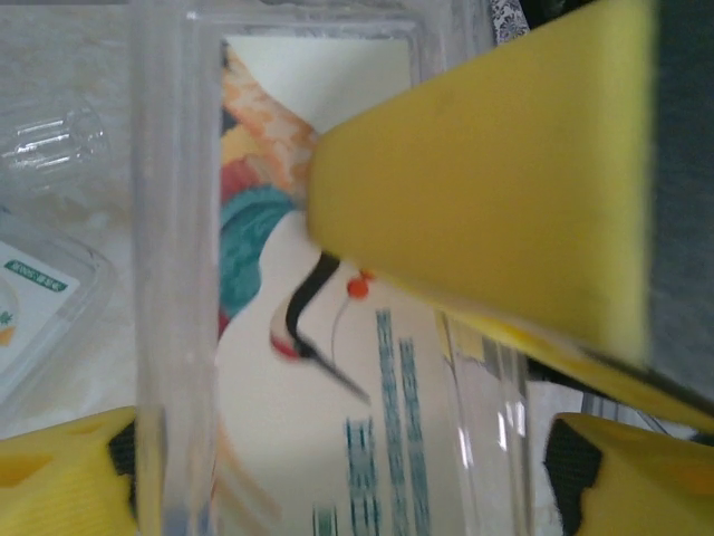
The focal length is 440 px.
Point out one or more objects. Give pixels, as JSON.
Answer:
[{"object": "clear labelled bottle", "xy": [325, 370]}]

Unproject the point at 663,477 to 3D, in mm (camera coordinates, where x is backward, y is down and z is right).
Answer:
(-64, 30, 47)

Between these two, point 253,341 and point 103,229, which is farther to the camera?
point 103,229

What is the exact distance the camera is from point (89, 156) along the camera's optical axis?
345 mm

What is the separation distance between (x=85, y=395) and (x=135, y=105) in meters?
0.266

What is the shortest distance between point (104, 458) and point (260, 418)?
29mm

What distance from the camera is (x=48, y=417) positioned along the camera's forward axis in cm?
24.7

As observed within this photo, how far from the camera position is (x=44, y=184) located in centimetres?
31.2

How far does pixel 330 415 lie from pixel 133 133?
1.228ft

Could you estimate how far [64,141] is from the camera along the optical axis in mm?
339

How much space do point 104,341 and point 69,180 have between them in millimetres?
131

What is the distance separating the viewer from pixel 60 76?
0.367 m

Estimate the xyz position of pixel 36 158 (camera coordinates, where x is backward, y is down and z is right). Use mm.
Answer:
(-319, -83, -230)

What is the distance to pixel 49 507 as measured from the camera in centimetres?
6.1

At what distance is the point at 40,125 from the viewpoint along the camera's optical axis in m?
0.334

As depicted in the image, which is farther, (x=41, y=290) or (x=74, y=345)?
(x=74, y=345)

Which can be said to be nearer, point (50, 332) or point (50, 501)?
point (50, 501)

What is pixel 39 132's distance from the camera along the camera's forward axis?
331 mm
